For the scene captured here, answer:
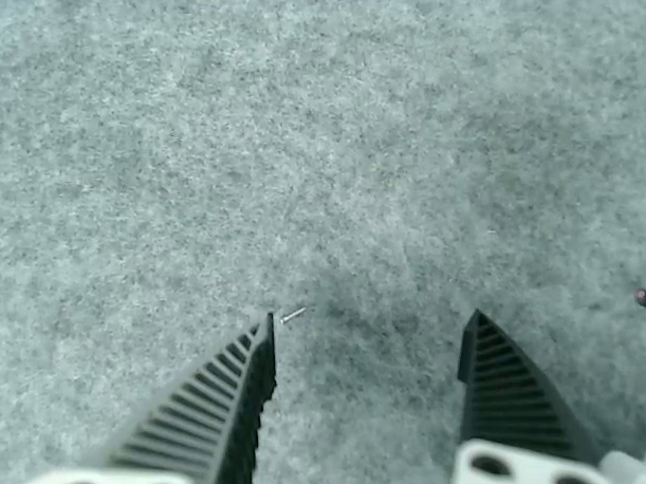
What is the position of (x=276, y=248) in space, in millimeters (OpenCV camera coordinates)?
(-13, 2, 135)

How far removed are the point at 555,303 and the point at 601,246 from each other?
2.1cm

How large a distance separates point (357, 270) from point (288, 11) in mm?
78

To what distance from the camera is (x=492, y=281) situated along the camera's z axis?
13.8 centimetres

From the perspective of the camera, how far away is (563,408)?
90 mm

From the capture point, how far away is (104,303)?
13.2cm

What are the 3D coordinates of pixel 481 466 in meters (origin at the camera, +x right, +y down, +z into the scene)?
(0.025, 0.036, 0.077)

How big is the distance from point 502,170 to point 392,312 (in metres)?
0.052

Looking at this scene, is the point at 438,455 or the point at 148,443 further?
the point at 438,455

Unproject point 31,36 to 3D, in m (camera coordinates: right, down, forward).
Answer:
(-0.082, -0.058, 0.135)

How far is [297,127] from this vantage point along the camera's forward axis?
0.454 feet

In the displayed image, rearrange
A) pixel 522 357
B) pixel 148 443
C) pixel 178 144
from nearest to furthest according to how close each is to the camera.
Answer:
pixel 148 443 → pixel 522 357 → pixel 178 144

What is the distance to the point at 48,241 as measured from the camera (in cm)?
13.2

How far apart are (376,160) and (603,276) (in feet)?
0.239

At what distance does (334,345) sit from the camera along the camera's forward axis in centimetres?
13.4

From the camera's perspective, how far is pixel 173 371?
131 millimetres

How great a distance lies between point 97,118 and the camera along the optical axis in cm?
13.5

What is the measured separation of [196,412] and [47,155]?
0.090m

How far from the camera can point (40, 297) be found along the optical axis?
0.131 meters

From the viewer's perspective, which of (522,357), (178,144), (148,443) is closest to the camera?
(148,443)

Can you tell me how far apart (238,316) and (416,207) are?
0.059 m

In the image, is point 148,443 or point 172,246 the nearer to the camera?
point 148,443
